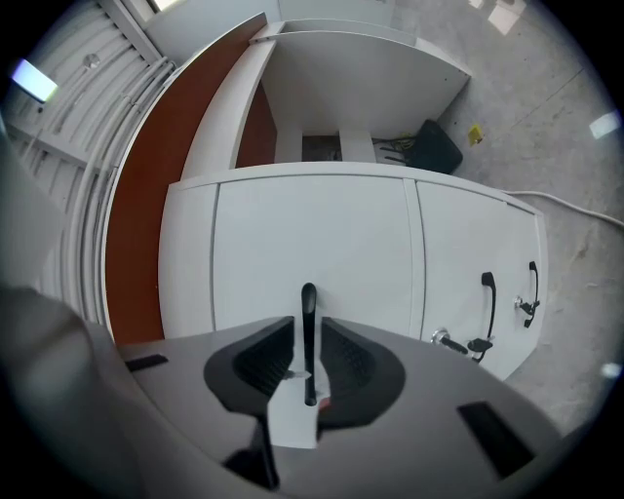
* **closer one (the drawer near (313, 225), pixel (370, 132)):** drawer near (313, 225)
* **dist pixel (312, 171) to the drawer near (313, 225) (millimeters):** 49
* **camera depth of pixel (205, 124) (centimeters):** 14.9
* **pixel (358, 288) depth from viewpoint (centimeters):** 10.6
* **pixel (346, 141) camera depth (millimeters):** 563
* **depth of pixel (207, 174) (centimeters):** 12.7
